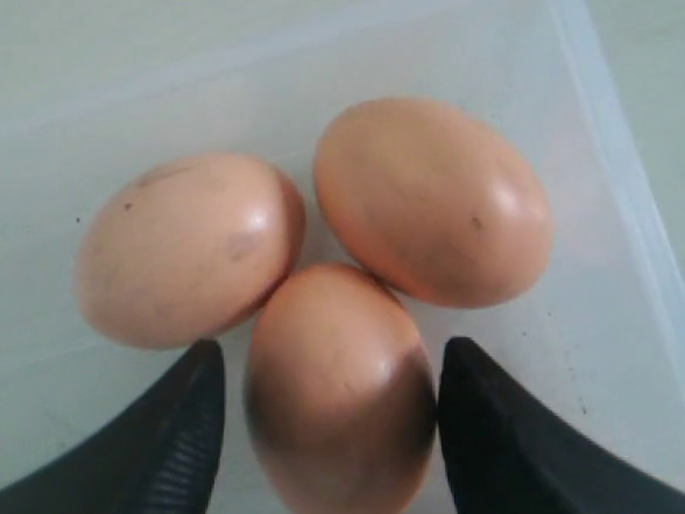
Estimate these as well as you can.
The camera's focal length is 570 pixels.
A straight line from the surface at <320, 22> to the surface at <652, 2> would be 0.096 m long.
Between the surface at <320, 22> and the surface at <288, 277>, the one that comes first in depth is the surface at <288, 277>.
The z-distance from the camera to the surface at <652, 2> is 0.162 m.
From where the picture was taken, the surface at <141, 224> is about 0.121 m away.
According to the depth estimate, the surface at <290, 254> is 0.133 m from the camera.
